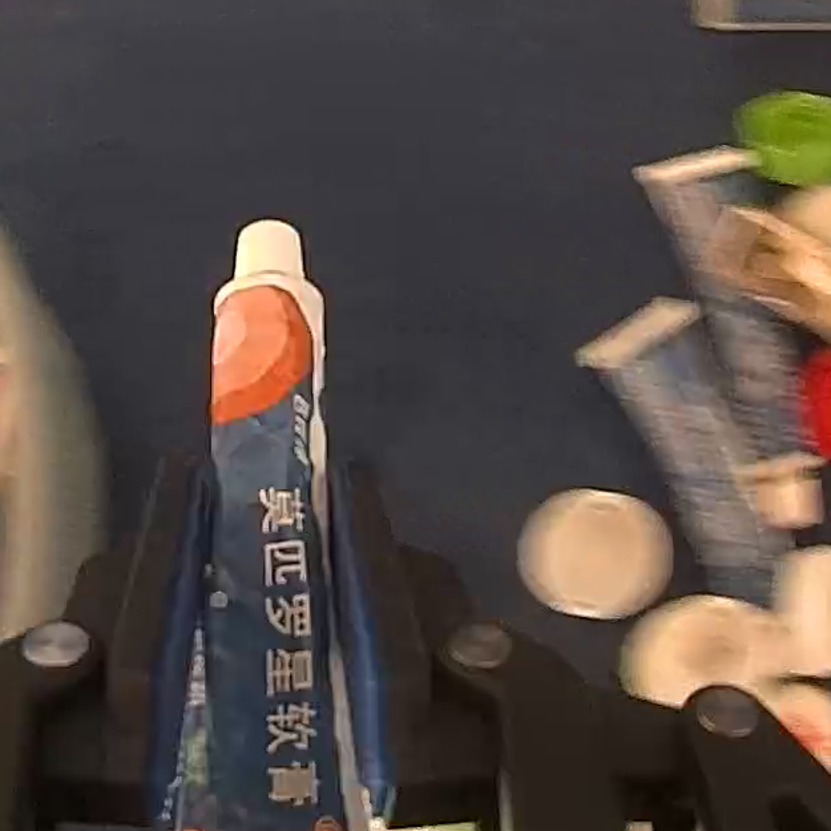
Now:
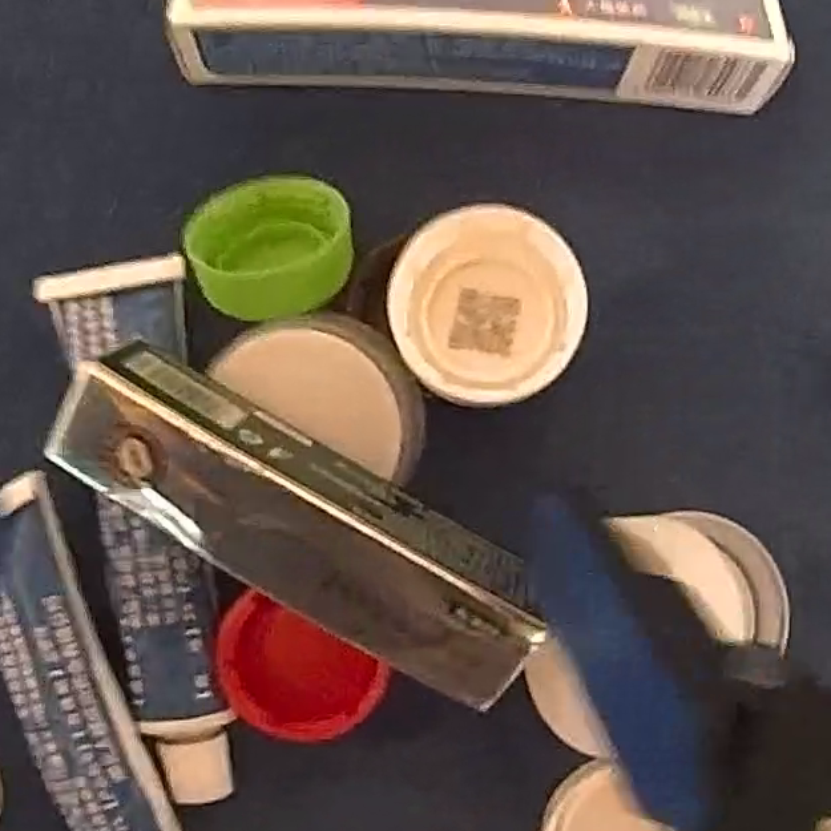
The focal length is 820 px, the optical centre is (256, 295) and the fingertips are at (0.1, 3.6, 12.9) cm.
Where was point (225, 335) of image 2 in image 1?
[778, 196]
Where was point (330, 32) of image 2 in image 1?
out of view
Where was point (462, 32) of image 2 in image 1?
out of view
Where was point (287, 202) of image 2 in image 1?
[804, 106]
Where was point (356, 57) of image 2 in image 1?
[821, 10]
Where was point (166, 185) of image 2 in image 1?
[703, 100]
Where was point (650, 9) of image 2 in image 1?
out of view
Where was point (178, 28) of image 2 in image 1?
out of view
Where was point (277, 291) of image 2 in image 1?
[813, 164]
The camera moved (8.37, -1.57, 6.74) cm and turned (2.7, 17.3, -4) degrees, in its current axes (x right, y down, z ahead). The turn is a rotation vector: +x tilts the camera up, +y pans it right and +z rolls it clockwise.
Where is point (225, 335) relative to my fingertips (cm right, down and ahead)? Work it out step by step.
Same point in image 1: (778, 196)
Lens distortion: too large to triangulate
Depth by eye ≈ 15.4 cm
Right of the camera = (x - centre x) · depth / focal length = (225 - 256) · 15.4 / 820 = -0.6 cm
Down from the camera = (y - centre y) · depth / focal length = (335 - 295) · 15.4 / 820 = 0.8 cm
From the fingertips = (right, down, depth) - fingertips = (-0.6, 0.8, 15.4) - (0.1, 3.6, 12.9) = (-0.7, -2.8, 2.5) cm
Between the fingers? no
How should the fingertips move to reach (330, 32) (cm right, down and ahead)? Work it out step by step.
Same point in image 1: out of view, so can't triangulate
Depth by eye ≈ 15.3 cm
Right of the camera ≈ 1.4 cm
Down from the camera ≈ -5.1 cm
From the fingertips = (right, down, depth) - fingertips = (1.4, -5.1, 15.3) - (0.1, 3.6, 12.9) = (1.3, -8.7, 2.4) cm
Between the fingers? no
